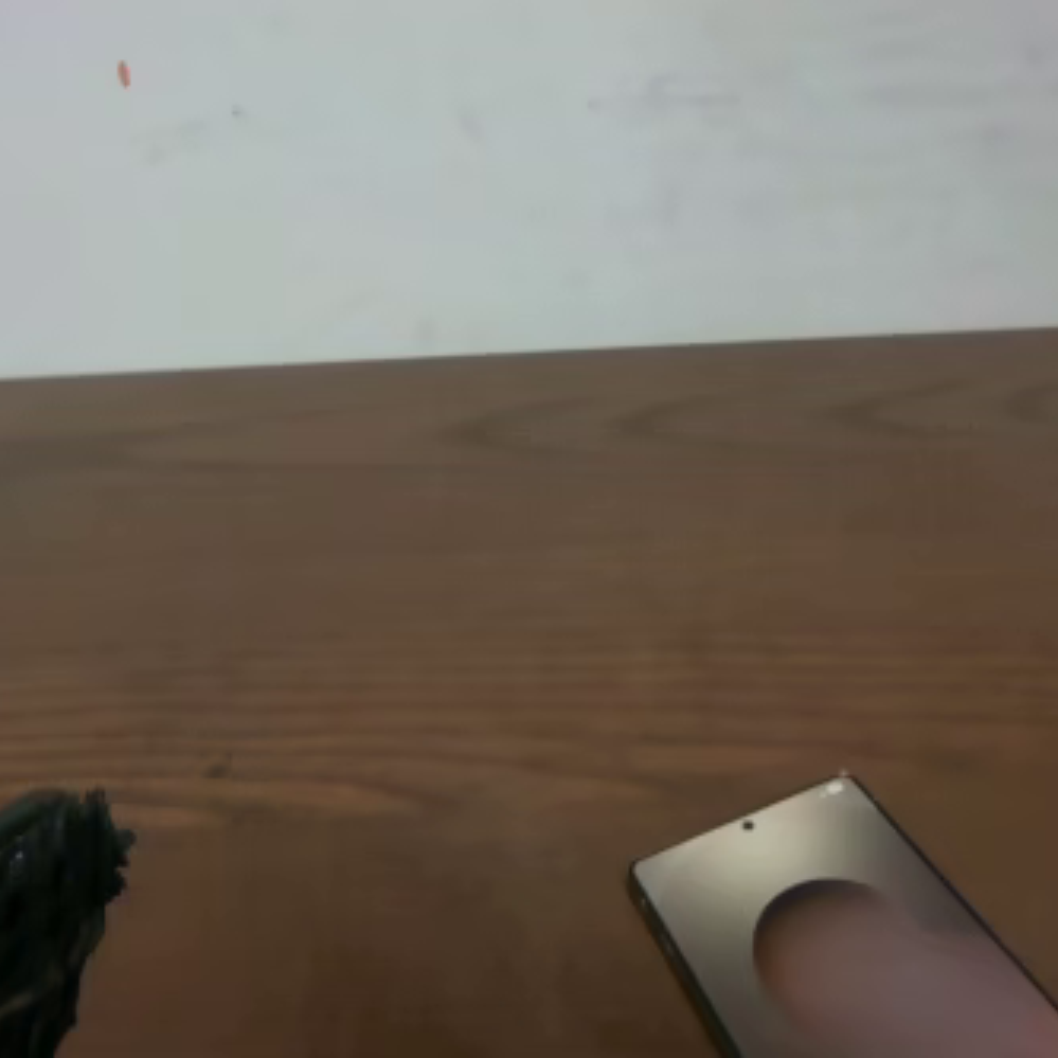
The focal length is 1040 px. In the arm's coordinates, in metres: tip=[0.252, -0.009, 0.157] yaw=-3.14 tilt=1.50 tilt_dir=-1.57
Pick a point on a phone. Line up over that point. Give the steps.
Phone: at (837, 961)
Spot straight below the gripper: below the image
Gap right in the image ~ 0.058 m
Gap up in the image ~ 0.101 m
Image right, in the arm's axes = (cos(yaw), sin(yaw)) = (cos(-3.14), sin(-3.14)) = (-1.000, -0.002)
Image up, in the arm's axes = (-sin(yaw), cos(yaw)) = (0.002, -1.000)
Move = gap right * image right + gap up * image up = 0.058 * (-1.000, -0.002) + 0.101 * (0.002, -1.000) = (-0.058, -0.101) m
Goal = tip + move = (0.252, -0.009) + (-0.058, -0.101) = (0.194, -0.110) m
Length of the move = sqrt((-0.058)**2 + (-0.101)**2) = 0.116 m
Lined up before moving (within 0.02 m)? 0.116 >= 0.02, so no
